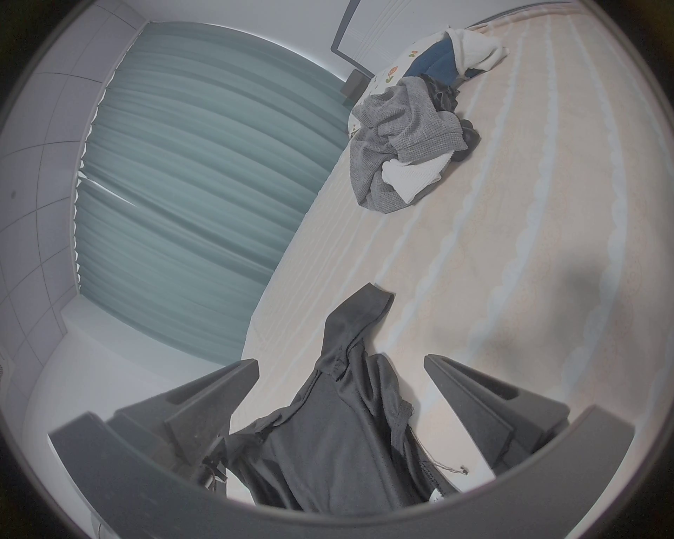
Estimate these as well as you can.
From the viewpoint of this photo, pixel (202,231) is 51 in away.
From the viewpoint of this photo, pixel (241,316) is 69 in away.
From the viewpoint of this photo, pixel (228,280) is 61 in away.
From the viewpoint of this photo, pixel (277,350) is 20 in away.
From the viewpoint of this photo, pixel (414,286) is 8 in away.
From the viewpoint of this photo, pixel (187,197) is 46 in away.
